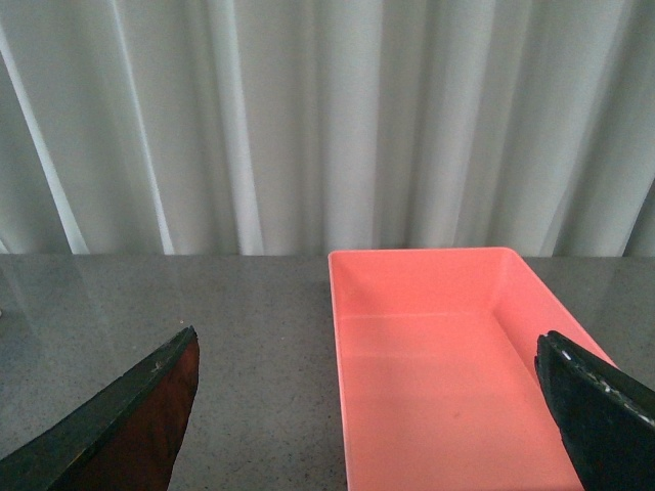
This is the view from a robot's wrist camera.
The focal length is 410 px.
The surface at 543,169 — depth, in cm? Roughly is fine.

~64 centimeters

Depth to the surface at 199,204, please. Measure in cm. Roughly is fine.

~72 centimeters

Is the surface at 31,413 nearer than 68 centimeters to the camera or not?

yes

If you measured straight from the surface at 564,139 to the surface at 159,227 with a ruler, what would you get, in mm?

~683 millimeters

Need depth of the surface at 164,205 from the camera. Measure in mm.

~681 millimeters

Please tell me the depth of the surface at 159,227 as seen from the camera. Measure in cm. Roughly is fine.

~73 centimeters

